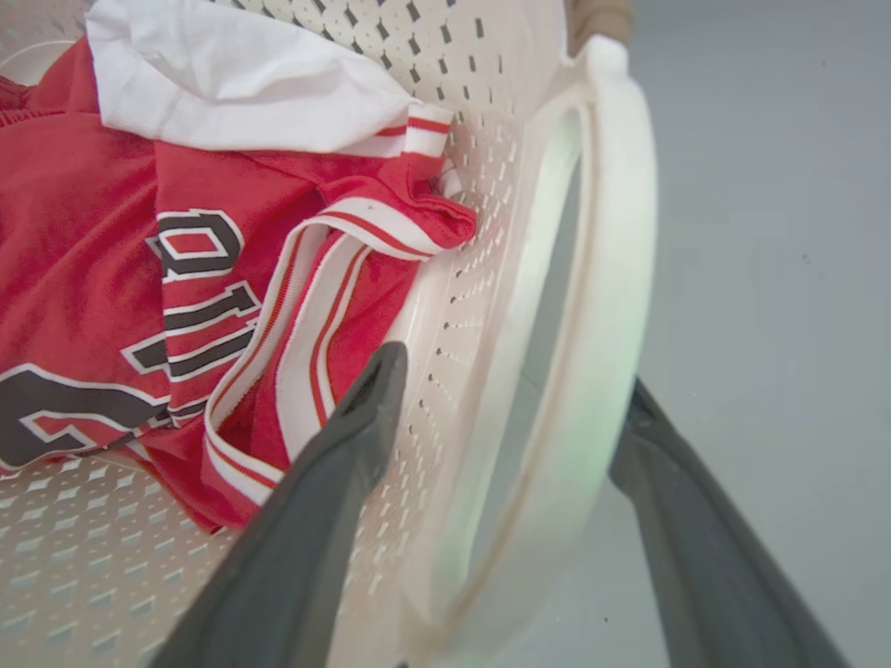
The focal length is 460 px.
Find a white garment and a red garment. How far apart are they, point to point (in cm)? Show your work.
White garment: pixel (220, 80), depth ≈ 19.9 cm
Red garment: pixel (96, 247), depth ≈ 18.4 cm
Difference across the image ≈ 8.8 cm
Depth difference = 19.9 - 18.4 = 1.5 cm
Distance = √(difference across the image² + depth difference²) = √(8.8² + 1.5²) = 8.9 cm
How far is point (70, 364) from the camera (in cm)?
17.8
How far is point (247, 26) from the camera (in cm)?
19.4
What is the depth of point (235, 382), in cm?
20.1
